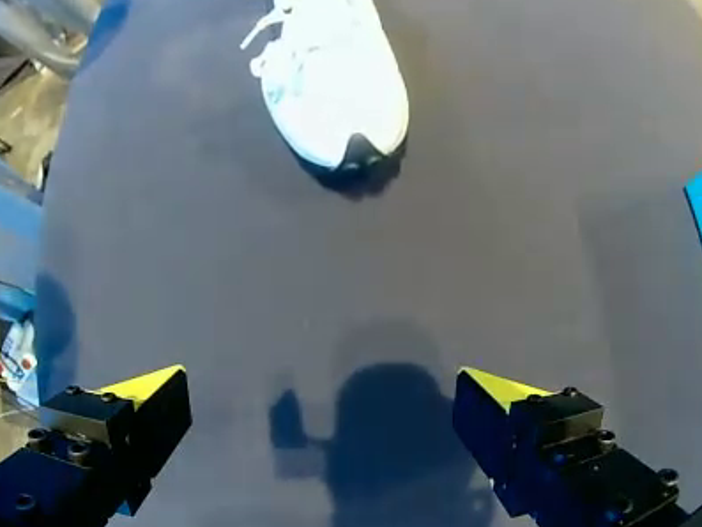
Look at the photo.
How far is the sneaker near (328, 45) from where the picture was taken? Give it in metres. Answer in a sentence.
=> The sneaker near (328, 45) is at a depth of 0.22 meters.
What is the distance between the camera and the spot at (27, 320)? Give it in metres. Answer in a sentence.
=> The spot at (27, 320) has a depth from the camera of 0.69 meters.
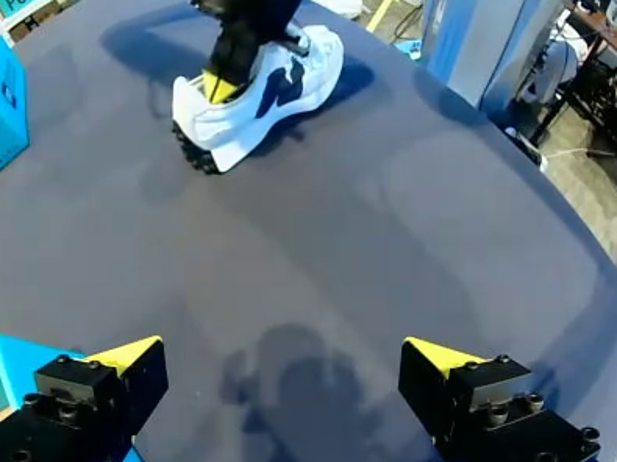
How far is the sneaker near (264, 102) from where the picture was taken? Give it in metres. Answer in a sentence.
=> The sneaker near (264, 102) is at a depth of 0.37 meters.
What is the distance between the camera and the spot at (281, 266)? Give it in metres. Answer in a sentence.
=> The spot at (281, 266) has a depth from the camera of 0.35 meters.
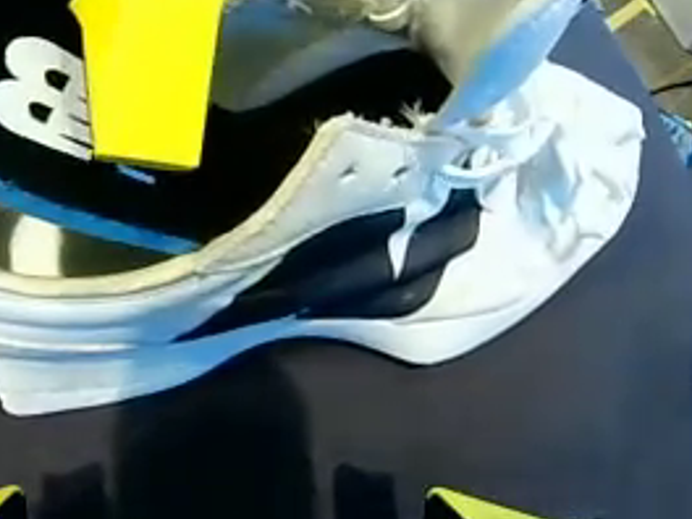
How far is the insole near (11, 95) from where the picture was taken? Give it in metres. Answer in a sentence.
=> The insole near (11, 95) is at a depth of 0.09 meters.
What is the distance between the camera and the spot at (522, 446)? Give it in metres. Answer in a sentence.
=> The spot at (522, 446) has a depth from the camera of 0.21 meters.
